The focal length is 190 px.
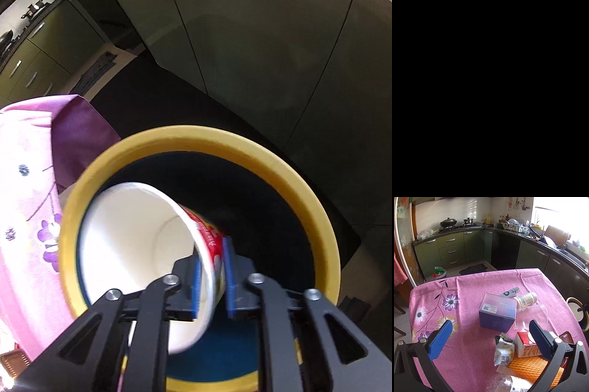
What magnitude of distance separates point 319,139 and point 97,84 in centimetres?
146.4

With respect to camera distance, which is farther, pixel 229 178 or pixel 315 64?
pixel 315 64

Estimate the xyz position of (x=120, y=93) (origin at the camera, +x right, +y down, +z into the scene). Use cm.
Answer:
(-48.4, -64.0, 97.4)

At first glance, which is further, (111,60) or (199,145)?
(111,60)

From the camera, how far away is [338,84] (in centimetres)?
20.1

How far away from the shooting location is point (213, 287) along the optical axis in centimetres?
8.7

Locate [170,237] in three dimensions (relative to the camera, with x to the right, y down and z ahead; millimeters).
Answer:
(-24, 37, 164)

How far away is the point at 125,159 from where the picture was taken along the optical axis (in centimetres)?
13.3

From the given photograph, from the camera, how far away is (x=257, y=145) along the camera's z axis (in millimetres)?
108

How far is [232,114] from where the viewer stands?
0.744m

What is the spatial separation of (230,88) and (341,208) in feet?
1.897

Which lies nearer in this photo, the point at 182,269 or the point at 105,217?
the point at 182,269

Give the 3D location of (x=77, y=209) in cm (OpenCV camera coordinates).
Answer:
(-10.5, 1.2, 14.0)

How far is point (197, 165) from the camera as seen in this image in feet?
0.460

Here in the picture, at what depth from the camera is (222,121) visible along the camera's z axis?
757 mm

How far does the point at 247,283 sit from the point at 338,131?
1.313 feet

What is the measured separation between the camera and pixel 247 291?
0.218 ft

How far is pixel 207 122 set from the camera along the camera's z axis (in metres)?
0.778

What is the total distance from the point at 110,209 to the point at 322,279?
0.165 m

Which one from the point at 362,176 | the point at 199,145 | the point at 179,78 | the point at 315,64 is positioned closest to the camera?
the point at 199,145

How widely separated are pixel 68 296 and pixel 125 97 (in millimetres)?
1113

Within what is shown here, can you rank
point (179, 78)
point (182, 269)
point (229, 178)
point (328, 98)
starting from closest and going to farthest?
point (182, 269), point (229, 178), point (328, 98), point (179, 78)

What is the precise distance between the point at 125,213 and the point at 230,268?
0.325ft
